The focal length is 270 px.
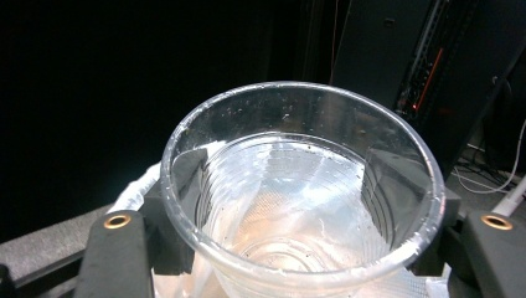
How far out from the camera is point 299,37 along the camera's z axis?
1.386 meters

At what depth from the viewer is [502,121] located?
1647mm

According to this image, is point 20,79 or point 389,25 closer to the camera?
point 20,79

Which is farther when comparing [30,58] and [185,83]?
[185,83]

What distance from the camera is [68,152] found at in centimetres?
102.6

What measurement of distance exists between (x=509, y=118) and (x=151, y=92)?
199.4 cm

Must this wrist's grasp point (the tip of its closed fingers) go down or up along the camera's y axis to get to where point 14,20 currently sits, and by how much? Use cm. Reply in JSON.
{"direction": "up", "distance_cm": 37.6}

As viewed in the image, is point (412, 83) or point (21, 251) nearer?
point (21, 251)

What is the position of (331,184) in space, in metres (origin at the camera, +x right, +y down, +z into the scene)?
(0.037, 0.019, 0.143)

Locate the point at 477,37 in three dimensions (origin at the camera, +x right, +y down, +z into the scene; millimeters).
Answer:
(1100, -571, 1365)

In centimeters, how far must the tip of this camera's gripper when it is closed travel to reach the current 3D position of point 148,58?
108.1

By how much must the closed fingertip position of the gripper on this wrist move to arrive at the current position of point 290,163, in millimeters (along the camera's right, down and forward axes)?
(7, 2, 37)

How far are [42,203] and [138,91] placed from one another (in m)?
0.590

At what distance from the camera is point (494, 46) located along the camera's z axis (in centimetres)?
123.4

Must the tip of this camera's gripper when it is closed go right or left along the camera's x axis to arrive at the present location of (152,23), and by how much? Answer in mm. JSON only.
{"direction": "left", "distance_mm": 414}

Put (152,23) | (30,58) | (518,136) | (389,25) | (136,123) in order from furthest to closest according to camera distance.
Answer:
(518,136), (389,25), (136,123), (152,23), (30,58)

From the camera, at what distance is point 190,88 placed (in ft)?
3.915

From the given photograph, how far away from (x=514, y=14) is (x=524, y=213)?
1.058m

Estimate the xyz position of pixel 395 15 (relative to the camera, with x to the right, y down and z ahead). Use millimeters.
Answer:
(617, -619, 1246)

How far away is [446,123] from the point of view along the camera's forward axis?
1.564m

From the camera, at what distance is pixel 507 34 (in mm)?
1163

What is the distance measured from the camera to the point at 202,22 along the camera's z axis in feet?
3.557

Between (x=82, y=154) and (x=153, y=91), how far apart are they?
37.1 centimetres

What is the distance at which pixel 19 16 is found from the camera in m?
0.778

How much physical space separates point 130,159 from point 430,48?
1.849m

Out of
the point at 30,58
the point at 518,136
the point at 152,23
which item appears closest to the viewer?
the point at 30,58

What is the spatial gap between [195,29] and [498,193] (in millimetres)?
1925
